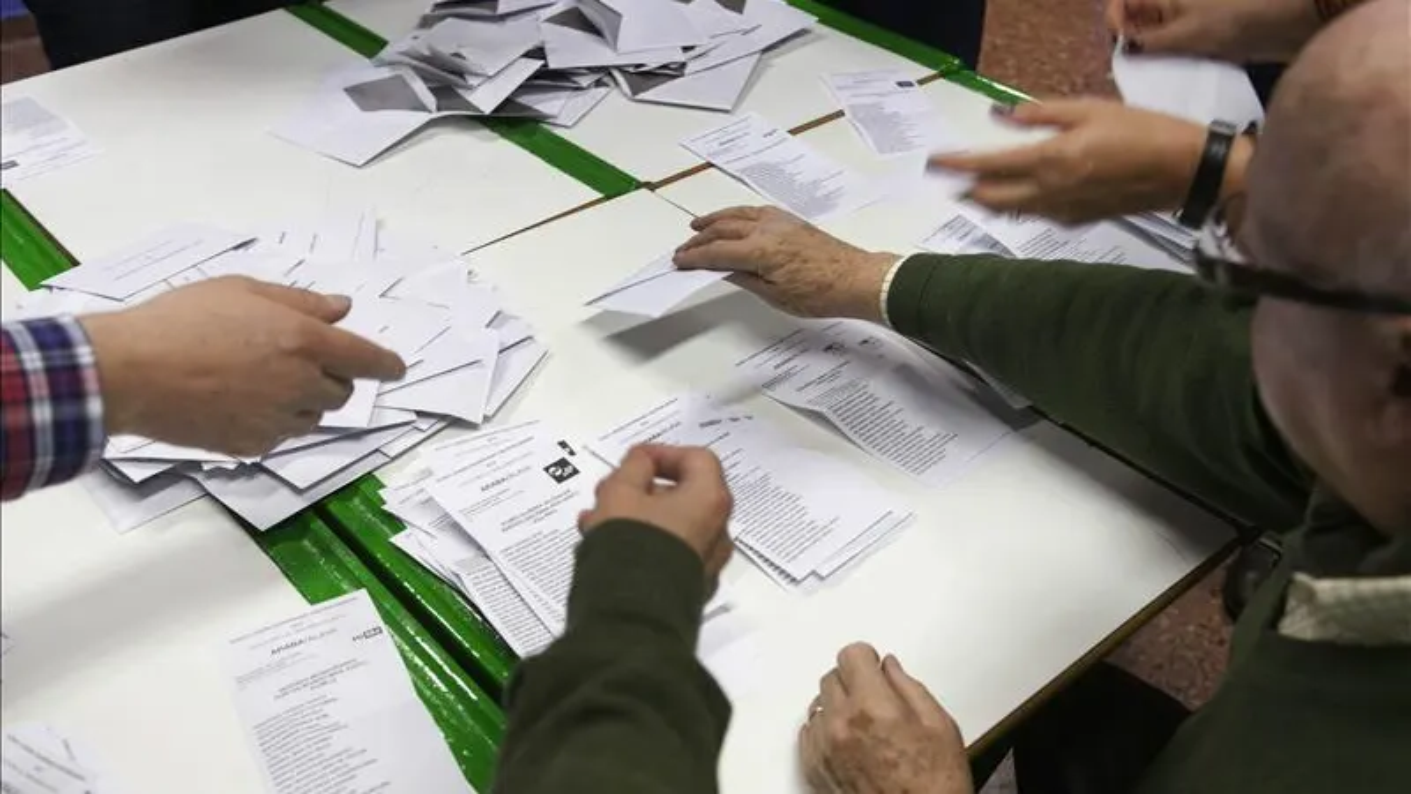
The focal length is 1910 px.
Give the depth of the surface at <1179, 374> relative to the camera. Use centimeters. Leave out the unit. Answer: 117.5
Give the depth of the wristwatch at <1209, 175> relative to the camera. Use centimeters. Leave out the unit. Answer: 120.1
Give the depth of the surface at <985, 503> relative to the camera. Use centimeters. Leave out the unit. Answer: 119.7
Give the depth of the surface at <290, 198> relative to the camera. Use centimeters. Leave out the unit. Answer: 146.0
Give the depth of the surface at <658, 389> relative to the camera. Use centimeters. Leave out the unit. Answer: 128.2
